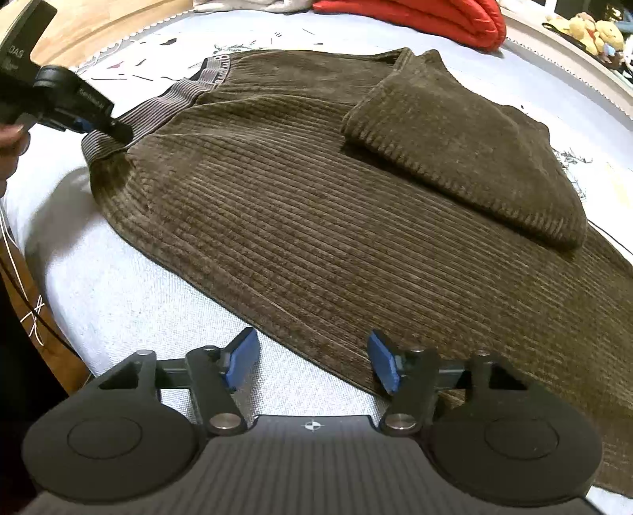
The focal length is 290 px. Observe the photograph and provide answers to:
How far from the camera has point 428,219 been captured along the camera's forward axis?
0.217 metres

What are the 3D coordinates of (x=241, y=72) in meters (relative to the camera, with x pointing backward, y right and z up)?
(-0.336, -0.099, 0.268)

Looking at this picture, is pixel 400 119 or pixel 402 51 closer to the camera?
pixel 400 119

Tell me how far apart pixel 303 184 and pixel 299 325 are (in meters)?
0.117

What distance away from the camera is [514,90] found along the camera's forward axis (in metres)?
0.415

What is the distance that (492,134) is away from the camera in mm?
240

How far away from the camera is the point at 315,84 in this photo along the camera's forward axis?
0.321m

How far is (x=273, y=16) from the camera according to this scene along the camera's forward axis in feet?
2.123

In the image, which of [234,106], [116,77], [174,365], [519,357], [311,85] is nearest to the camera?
[174,365]

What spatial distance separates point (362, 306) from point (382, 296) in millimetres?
15

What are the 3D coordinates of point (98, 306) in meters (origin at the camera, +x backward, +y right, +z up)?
(-0.181, -0.164, -0.030)

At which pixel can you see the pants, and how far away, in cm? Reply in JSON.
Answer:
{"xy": [276, 329], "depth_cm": 17.1}

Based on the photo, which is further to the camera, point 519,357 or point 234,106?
point 234,106

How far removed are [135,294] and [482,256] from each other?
10.21 inches

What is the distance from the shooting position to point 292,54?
0.354m

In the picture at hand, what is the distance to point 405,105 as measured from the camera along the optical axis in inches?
9.59

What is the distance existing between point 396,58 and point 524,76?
1.454 feet

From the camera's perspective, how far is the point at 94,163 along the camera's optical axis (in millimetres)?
224
